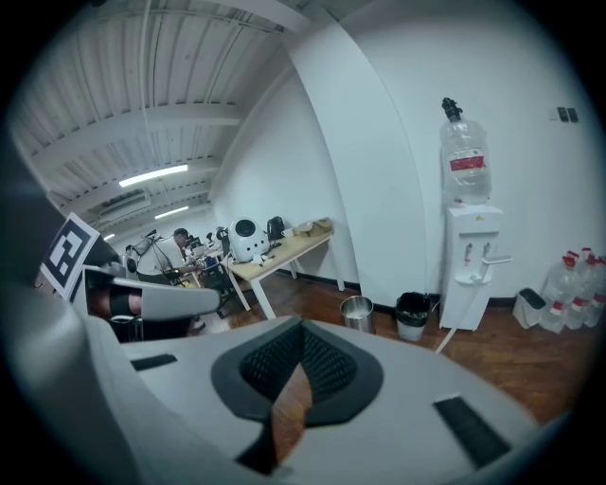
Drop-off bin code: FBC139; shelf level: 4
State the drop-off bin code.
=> The drop-off bin code is FBC139.
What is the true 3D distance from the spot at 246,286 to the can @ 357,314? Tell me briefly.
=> Straight line: 2.02 m.
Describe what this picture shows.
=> A fisheye view of a white-walled room with a wooden floor, showing a water dispenser, bins, tables with equipment and a person working in the background, with part of a grey device in the foreground.
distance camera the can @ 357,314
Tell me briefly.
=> About 1.04 m from the camera.
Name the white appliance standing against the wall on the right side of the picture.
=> A water dispenser
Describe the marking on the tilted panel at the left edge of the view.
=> A black and white square fiducial marker
